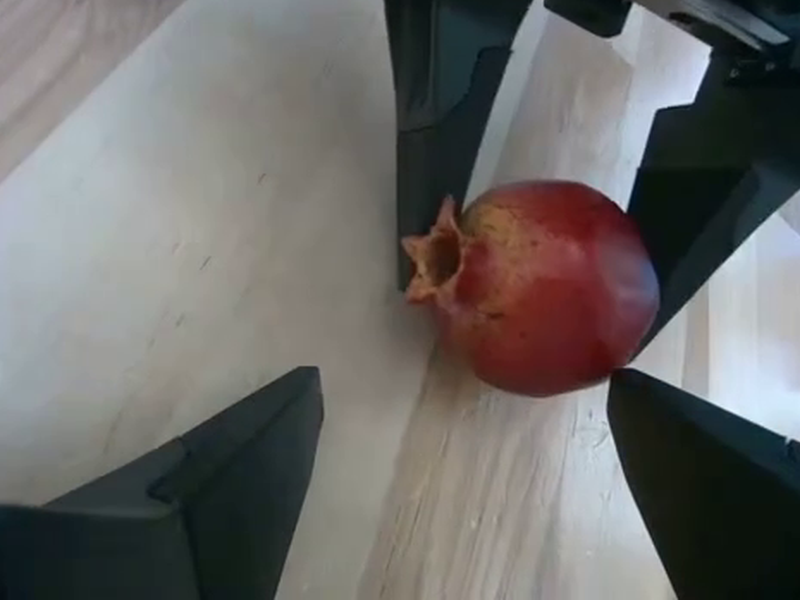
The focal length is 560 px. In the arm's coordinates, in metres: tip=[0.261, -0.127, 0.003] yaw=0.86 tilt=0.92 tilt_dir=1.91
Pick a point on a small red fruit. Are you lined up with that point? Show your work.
Small red fruit: pixel (535, 279)
Going straight down, the gripper lands at: (415, 412)
Gap right in the image ~ 0.002 m
Gap up in the image ~ 0.019 m
Image right, in the arm's axes = (cos(yaw), sin(yaw)) = (cos(0.86), sin(0.86)) = (0.652, 0.758)
Image up, in the arm's axes = (-sin(yaw), cos(yaw)) = (-0.758, 0.652)
Move = gap right * image right + gap up * image up = 0.002 * (0.652, 0.758) + 0.019 * (-0.758, 0.652) = (-0.013, 0.014) m
Target = tip + move = (0.261, -0.127) + (-0.013, 0.014) = (0.248, -0.113) m
Distance to move = sqrt((-0.013)**2 + 0.014**2) = 0.019 m
Lined up (within 0.02 m)? 0.019 < 0.02, so yes
